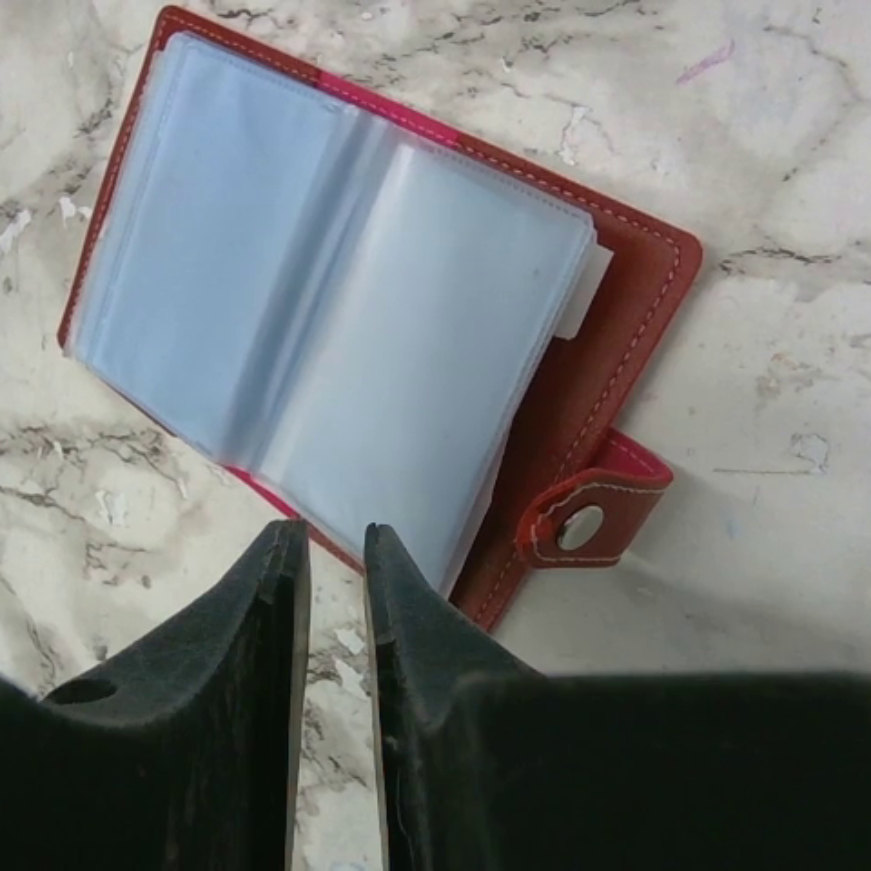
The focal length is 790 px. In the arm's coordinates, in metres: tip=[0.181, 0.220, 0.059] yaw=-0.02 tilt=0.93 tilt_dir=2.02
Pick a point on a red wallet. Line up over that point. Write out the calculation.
Red wallet: at (585, 481)
Going straight down, the gripper lands at: (413, 514)
Gap right in the picture ~ 0.043 m
Gap up in the picture ~ 0.012 m
Picture right, in the arm's axes = (cos(yaw), sin(yaw)) = (cos(-0.02), sin(-0.02)) = (1.000, -0.020)
Picture up, in the arm's axes = (-sin(yaw), cos(yaw)) = (0.020, 1.000)
Move = gap right * picture right + gap up * picture up = 0.043 * (1.000, -0.020) + 0.012 * (0.020, 1.000) = (0.043, 0.011) m
Goal = tip + move = (0.181, 0.220) + (0.043, 0.011) = (0.224, 0.231) m
Distance to move = sqrt(0.043**2 + 0.011**2) = 0.044 m
Lined up before moving (within 0.02 m)? 0.044 >= 0.02, so no
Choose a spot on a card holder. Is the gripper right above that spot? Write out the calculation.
Card holder: at (291, 318)
Going straight down, the gripper lands at: (413, 514)
Gap right in the picture ~ -0.035 m
Gap up in the picture ~ 0.045 m
Picture right, in the arm's axes = (cos(yaw), sin(yaw)) = (cos(-0.02), sin(-0.02)) = (1.000, -0.020)
Picture up, in the arm's axes = (-sin(yaw), cos(yaw)) = (0.020, 1.000)
Move = gap right * picture right + gap up * picture up = -0.035 * (1.000, -0.020) + 0.045 * (0.020, 1.000) = (-0.034, 0.046) m
Goal = tip + move = (0.181, 0.220) + (-0.034, 0.046) = (0.147, 0.266) m
Distance to move = sqrt((-0.034)**2 + 0.046**2) = 0.057 m
Lined up (within 0.02 m)? 0.057 >= 0.02, so no
